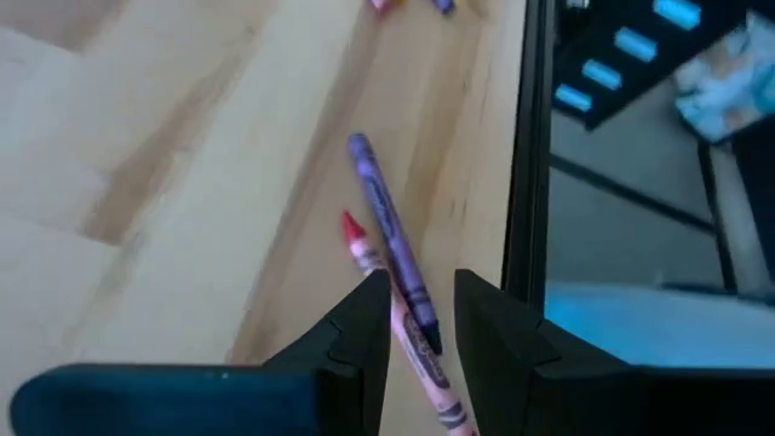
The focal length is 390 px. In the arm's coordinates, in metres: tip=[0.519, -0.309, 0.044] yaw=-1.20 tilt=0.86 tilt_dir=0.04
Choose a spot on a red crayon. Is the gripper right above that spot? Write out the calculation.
Red crayon: at (401, 326)
Spot straight below the gripper: (379, 319)
Offset right in the image ≈ 0.007 m
Offset up in the image ≈ -0.003 m
Image right, in the arm's axes = (cos(yaw), sin(yaw)) = (cos(-1.20), sin(-1.20)) = (0.362, -0.932)
Image up, in the arm's axes = (-sin(yaw), cos(yaw)) = (0.932, 0.362)
Move = offset right × image right + offset up × image up = 0.007 × (0.362, -0.932) + (-0.003) × (0.932, 0.362) = (0.000, -0.008) m
Goal = tip + move = (0.519, -0.309) + (0.000, -0.008) = (0.519, -0.317) m
Distance to move = √(0.000² + (-0.008)²) = 0.008 m
Lined up (within 0.02 m)? 0.008 < 0.02, so yes
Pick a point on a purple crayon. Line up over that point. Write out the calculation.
Purple crayon: at (392, 242)
Spot straight below the gripper: (379, 319)
Offset right in the image ≈ 0.004 m
Offset up in the image ≈ 0.029 m
Image right, in the arm's axes = (cos(yaw), sin(yaw)) = (cos(-1.20), sin(-1.20)) = (0.362, -0.932)
Image up, in the arm's axes = (-sin(yaw), cos(yaw)) = (0.932, 0.362)
Move = offset right × image right + offset up × image up = 0.004 × (0.362, -0.932) + 0.029 × (0.932, 0.362) = (0.028, 0.007) m
Goal = tip + move = (0.519, -0.309) + (0.028, 0.007) = (0.547, -0.302) m
Distance to move = √(0.028² + 0.007²) = 0.029 m
Lined up to begin with (within 0.02 m)? 0.029 ≥ 0.02, so no
